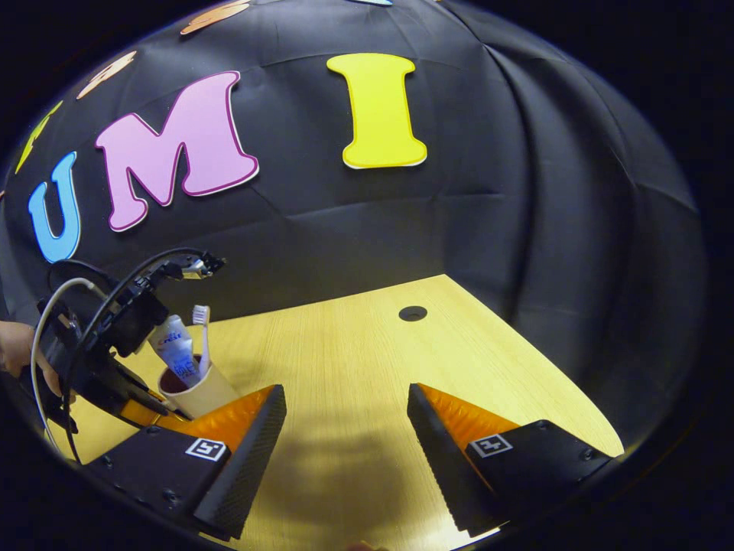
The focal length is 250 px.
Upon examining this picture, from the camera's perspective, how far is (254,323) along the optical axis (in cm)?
48.8

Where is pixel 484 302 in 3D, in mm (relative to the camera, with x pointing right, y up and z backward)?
(313, -78, -595)

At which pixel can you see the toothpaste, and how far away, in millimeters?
(177, 352), 188 millimeters

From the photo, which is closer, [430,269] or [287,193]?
[287,193]

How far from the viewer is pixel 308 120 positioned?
1.157 feet

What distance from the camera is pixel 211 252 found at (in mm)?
421

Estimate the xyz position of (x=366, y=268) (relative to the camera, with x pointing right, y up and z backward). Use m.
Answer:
(0.000, 0.017, -0.514)

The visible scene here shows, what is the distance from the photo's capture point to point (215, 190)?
0.365m

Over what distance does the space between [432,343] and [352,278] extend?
0.233 metres

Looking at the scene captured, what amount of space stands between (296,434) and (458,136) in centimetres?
65.4

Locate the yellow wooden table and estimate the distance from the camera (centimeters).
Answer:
(341, 337), 40.6 centimeters

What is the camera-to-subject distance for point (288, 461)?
189 millimetres

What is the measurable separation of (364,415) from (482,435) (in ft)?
0.684

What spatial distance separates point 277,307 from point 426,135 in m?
0.526

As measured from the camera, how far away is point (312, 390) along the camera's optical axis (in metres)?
0.294

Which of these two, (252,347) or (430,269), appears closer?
(252,347)

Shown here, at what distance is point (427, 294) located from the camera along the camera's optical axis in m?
0.504

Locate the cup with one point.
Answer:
[208,394]

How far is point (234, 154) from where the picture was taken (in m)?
0.344

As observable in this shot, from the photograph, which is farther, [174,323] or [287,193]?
[287,193]
